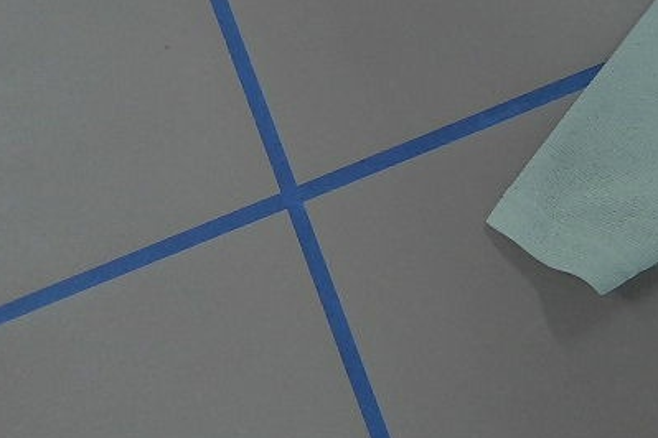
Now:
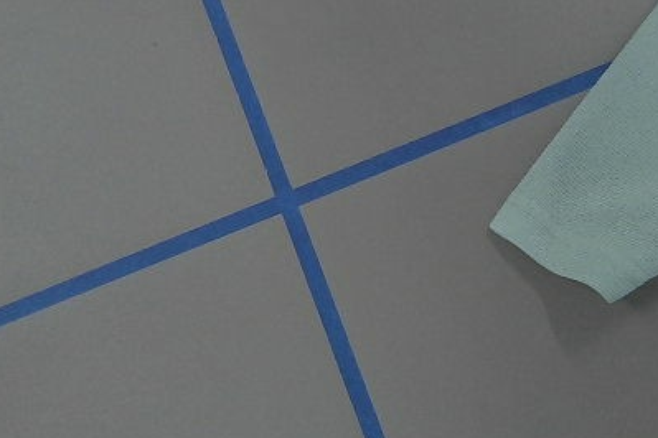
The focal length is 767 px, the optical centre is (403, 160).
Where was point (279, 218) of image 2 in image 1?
[284, 213]
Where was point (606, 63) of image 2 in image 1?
[600, 63]
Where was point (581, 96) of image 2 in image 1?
[575, 96]
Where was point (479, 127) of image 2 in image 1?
[476, 126]
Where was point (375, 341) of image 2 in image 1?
[375, 332]
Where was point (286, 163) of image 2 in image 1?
[291, 161]
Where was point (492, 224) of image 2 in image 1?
[489, 220]
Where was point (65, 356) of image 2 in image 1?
[79, 345]
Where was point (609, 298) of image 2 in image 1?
[601, 291]
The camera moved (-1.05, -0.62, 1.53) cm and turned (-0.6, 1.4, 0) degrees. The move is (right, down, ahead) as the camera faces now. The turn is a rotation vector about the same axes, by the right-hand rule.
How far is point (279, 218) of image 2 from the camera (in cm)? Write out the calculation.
Same point in image 1: (284, 213)
Lens distortion: small
Without the rotation = (284, 213) rotated by (0.6, -1.4, 0) degrees = (265, 205)
Disparity in x = 265 − 279 = -14 px
Pixels from centre = 265 − 403 = -138 px
Depth = (focal length × move right − pixels from centre × move ahead) / disparity = (767 × (-1.05) − (-138) × 1.53) / (-14) = (-805.35 − (-211.14)) / (-14) = -594.21 / (-14) = 42.4 cm
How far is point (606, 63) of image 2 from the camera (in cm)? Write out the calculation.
Same point in image 1: (600, 63)
Lens distortion: small
Without the rotation = (600, 63) rotated by (0.6, -1.4, 0) degrees = (580, 55)
Disparity in x = 580 − 606 = -26 px
Pixels from centre = 580 − 403 = 177 px
Depth = (focal length × move right − pixels from centre × move ahead) / disparity = (767 × (-1.05) − 177 × 1.53) / (-26) = (-805.35 − 270.81) / (-26) = -1076.16 / (-26) = 41.4 cm
